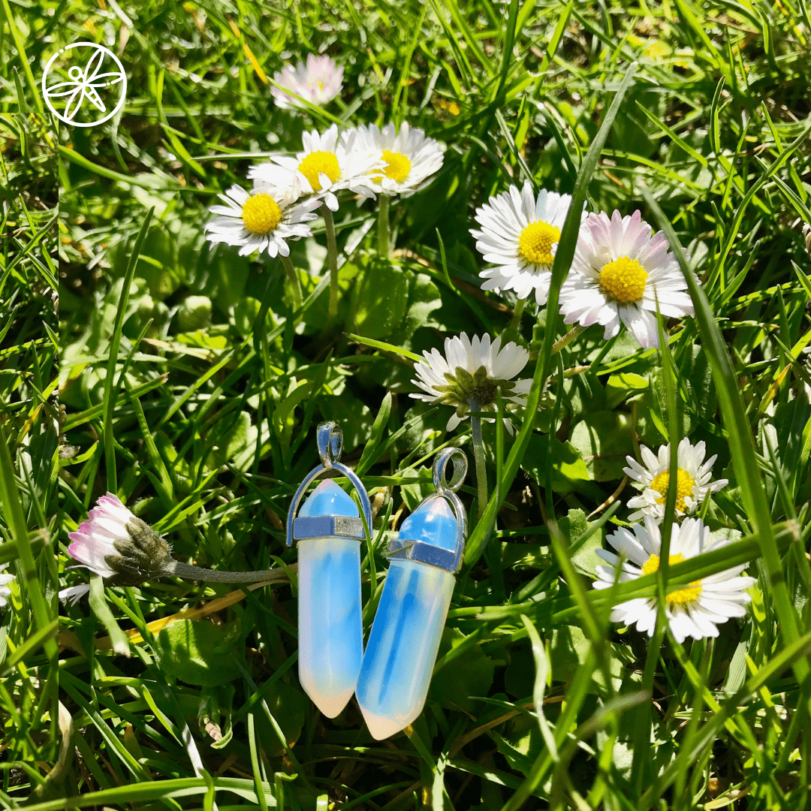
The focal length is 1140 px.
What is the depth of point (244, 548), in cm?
17.9
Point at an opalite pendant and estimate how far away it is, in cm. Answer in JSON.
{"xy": [328, 581], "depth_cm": 15.3}
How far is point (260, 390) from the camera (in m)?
0.18
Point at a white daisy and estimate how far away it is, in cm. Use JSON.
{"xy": [682, 601], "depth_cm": 15.2}
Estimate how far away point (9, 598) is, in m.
0.17
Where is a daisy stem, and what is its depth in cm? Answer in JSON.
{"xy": [222, 575], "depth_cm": 16.3}
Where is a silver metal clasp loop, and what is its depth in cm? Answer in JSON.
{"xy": [327, 471], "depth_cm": 16.6}
